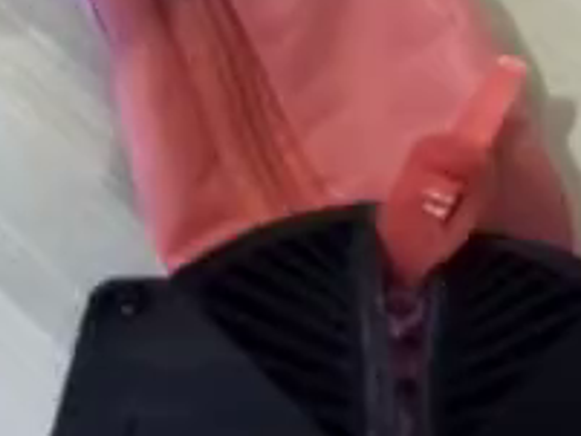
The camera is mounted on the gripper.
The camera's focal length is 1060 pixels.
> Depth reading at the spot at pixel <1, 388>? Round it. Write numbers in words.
Thirty-three centimetres
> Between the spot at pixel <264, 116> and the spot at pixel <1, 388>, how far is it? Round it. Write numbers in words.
Fifteen centimetres
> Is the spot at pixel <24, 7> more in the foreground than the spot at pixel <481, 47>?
No
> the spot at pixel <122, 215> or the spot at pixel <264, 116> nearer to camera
The spot at pixel <264, 116>
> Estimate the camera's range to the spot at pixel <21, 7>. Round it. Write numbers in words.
Thirty-three centimetres
